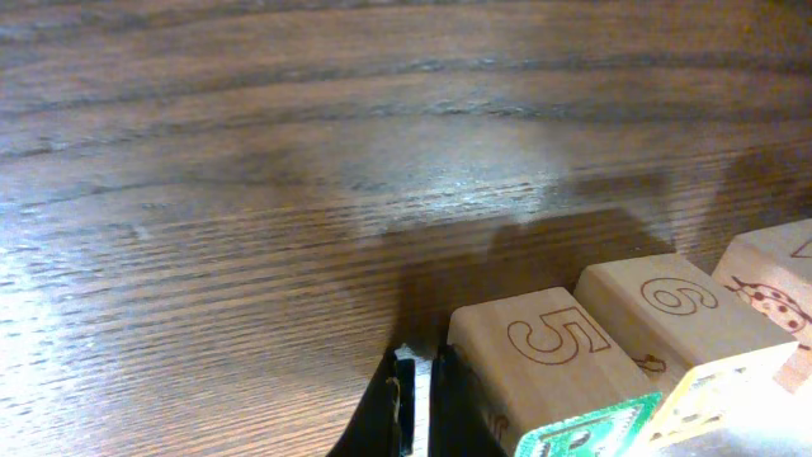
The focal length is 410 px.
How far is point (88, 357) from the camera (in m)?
0.069
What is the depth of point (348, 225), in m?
0.071
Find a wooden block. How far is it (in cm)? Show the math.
Location: (700, 342)
Endpoints: (656, 255), (726, 408)
Span in pixels = √((726 - 656)² + (408 - 255)²) = 168 px
Physical span ≈ 3.6 cm
Depth = focal length × physical span / span in pixels = 410 × 3.6 / 168 = 8.8 cm
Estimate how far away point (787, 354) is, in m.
0.086
